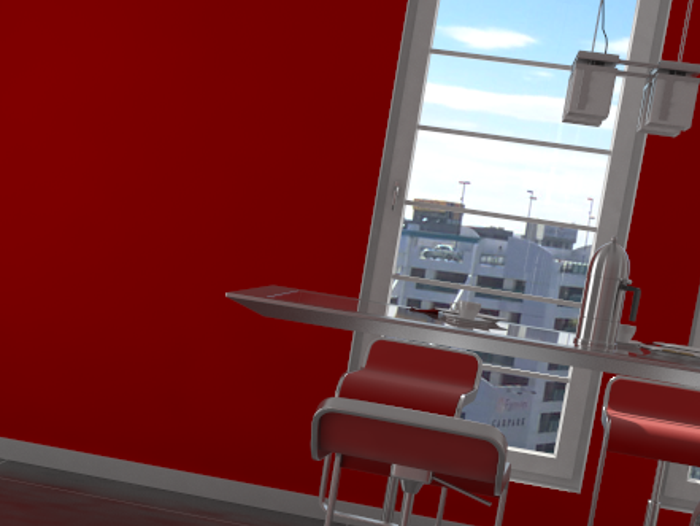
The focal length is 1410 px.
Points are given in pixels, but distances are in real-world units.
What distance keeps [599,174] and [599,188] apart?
0.19 ft

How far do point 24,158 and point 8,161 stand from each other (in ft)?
0.24

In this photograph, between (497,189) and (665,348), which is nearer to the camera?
(665,348)

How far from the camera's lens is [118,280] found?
233 inches

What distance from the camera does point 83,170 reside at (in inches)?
234

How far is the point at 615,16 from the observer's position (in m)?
5.86

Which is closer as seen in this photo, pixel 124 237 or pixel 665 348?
pixel 665 348

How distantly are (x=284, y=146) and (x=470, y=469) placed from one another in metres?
3.12

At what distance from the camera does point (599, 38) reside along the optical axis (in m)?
5.87

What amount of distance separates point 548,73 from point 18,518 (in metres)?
2.76

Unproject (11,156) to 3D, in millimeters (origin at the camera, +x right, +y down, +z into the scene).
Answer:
(-1446, -460, 5966)

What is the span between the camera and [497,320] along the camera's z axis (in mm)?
4046

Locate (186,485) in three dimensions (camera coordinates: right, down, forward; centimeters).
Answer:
(-69, 94, 589)

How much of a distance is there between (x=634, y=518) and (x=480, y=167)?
1.54m

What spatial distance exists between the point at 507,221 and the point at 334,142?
0.78 metres

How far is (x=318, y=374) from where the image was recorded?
5851 millimetres

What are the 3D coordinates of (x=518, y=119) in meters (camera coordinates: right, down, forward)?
(0.67, -0.57, 5.90)

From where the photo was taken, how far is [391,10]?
5.82m

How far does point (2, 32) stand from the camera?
19.6 ft

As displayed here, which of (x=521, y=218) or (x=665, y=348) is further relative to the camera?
(x=521, y=218)

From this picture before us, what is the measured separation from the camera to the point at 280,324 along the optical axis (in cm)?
587
